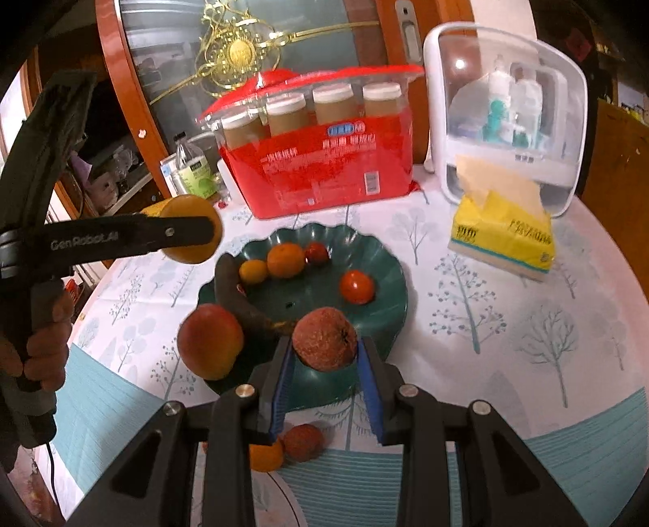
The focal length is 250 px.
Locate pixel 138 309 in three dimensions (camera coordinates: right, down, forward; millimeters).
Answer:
(-319, 53, 334)

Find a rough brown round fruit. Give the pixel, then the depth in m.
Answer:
[324, 338], 0.105 m

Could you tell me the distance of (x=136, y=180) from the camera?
1175mm

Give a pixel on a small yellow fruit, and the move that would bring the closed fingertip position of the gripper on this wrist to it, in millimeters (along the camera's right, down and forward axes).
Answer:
[254, 270], offset (-86, -47, 160)

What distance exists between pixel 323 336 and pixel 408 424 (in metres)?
0.053

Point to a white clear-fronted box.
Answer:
(506, 121)

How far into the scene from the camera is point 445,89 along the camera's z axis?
0.218 meters

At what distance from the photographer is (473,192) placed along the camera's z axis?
0.790 ft

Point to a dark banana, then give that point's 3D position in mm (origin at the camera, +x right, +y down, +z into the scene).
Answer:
[233,290], at (-102, 13, 262)

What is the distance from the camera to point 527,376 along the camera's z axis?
0.519 feet

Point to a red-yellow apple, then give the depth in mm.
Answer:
[211,340], 185 mm

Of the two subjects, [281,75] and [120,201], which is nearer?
[281,75]

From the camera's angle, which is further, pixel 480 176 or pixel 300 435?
pixel 480 176

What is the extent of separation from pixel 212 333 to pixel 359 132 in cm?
29.8

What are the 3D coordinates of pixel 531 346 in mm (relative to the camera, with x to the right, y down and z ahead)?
(203, 66, 175)

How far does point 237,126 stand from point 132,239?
27.4 centimetres

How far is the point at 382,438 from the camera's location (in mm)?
62

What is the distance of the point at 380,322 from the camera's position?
0.221 m

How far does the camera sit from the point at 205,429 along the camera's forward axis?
0.196ft

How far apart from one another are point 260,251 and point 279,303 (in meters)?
0.092

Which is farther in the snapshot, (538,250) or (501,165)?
(501,165)

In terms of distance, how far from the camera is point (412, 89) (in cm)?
34.0

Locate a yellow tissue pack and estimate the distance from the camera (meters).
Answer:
(503, 239), 0.221 meters
